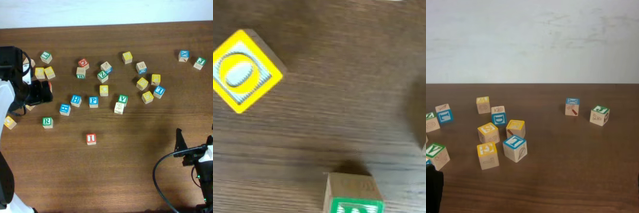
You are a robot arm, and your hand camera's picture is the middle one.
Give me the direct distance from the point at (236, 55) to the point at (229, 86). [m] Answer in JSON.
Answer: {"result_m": 0.015}
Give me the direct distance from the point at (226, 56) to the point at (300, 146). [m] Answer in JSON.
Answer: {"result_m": 0.074}
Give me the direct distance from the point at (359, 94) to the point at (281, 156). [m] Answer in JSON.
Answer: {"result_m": 0.062}
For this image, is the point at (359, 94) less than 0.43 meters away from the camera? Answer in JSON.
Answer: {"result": true}
